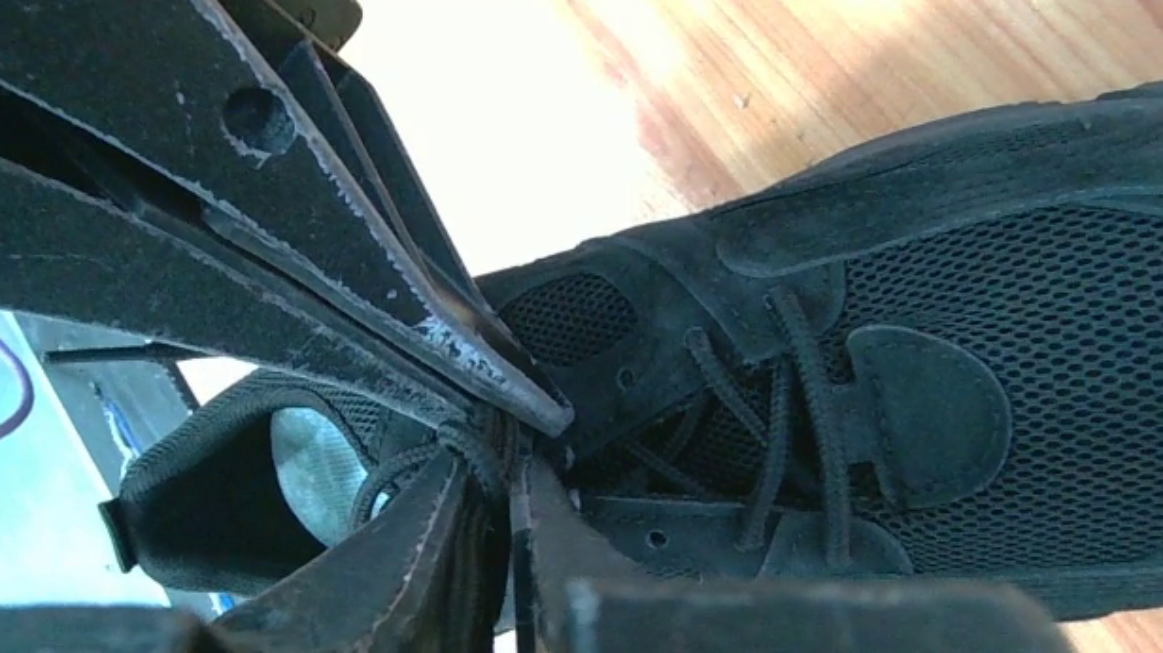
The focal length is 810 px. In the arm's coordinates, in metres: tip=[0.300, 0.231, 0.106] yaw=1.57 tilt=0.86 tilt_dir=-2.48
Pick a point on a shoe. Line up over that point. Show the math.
Shoe: pixel (952, 365)
Spot straight below the gripper: (706, 362)
Error right in the image ~ 0.071 m
Error up in the image ~ 0.023 m
Image right, in the arm's axes = (cos(yaw), sin(yaw)) = (cos(1.57), sin(1.57)) = (0.001, 1.000)
Image up, in the arm's axes = (-sin(yaw), cos(yaw)) = (-1.000, 0.001)
Move = error right * image right + error up * image up = 0.071 * (0.001, 1.000) + 0.023 * (-1.000, 0.001) = (-0.023, 0.071) m
Target = tip + move = (0.300, 0.231) + (-0.023, 0.071) = (0.277, 0.302) m
Distance to move = sqrt((-0.023)**2 + 0.071**2) = 0.075 m
Lined up before moving (within 0.02 m)? 0.075 >= 0.02, so no
